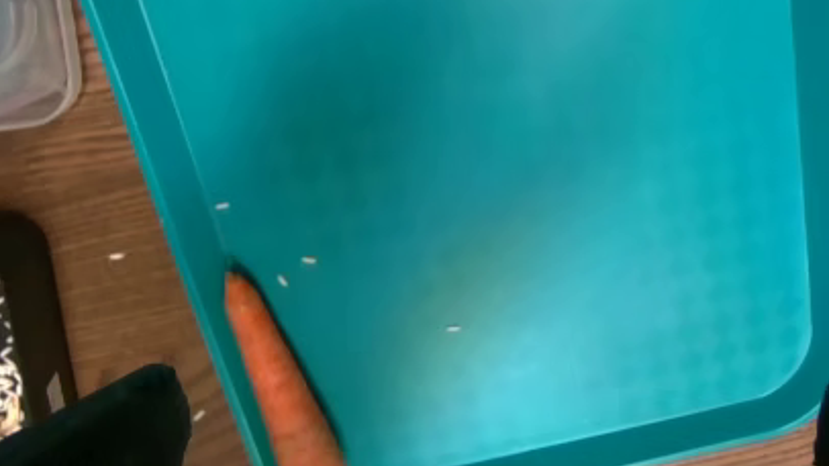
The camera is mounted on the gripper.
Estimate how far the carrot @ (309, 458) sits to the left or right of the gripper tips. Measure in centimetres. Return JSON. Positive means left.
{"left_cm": 9}
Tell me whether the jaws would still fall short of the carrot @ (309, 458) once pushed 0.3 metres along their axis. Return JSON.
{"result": false}
